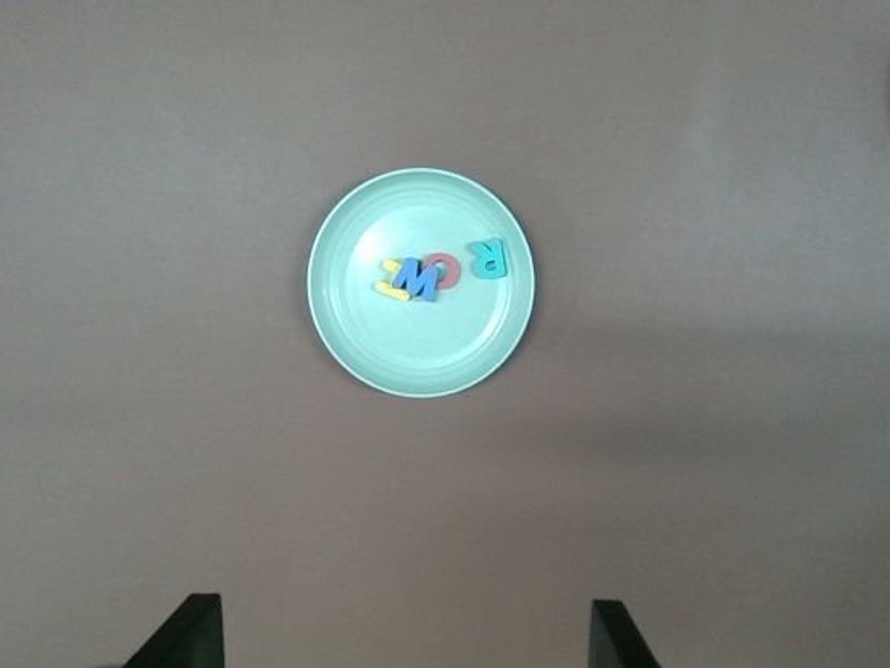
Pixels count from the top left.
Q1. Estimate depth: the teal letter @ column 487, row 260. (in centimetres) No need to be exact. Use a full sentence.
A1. The distance from the camera to the teal letter @ column 487, row 260 is 56 centimetres.

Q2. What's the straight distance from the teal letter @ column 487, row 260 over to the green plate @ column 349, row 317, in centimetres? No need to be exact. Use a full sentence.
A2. A string stretched from the teal letter @ column 487, row 260 to the green plate @ column 349, row 317 would measure 14 centimetres.

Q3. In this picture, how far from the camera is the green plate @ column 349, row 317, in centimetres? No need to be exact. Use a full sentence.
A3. The green plate @ column 349, row 317 sits 57 centimetres from the camera.

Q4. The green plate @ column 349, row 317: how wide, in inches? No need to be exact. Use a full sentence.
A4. The breadth of the green plate @ column 349, row 317 is about 8 inches.

